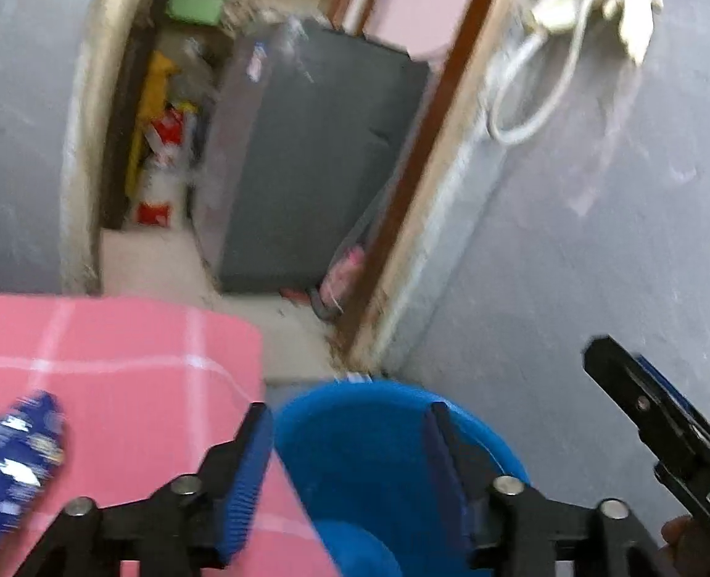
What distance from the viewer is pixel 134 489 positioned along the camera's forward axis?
132mm

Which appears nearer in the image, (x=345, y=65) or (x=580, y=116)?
(x=580, y=116)

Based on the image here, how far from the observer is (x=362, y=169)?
1106 millimetres

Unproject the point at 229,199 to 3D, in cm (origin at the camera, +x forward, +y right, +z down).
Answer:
(100.0, -34.9, -25.4)

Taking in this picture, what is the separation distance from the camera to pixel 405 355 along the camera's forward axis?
103.5 cm

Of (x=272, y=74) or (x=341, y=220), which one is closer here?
(x=272, y=74)

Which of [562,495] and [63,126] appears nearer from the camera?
[63,126]

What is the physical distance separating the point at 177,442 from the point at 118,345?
0.292ft

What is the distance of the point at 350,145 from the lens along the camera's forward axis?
3.421 feet

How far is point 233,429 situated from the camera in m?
0.184

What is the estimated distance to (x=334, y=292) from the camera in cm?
119.9

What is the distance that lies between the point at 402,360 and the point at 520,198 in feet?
1.784

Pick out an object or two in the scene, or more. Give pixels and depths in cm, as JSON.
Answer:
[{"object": "blue bin", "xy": [392, 523], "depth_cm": 45.2}, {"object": "pink checked table", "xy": [126, 344], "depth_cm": 20.7}]

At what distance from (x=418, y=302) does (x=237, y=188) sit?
562 mm

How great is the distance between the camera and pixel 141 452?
0.149 meters

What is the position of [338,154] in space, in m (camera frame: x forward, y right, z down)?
(1.044, -0.044, -0.386)

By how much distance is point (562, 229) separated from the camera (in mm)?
657

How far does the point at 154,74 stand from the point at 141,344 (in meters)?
1.345
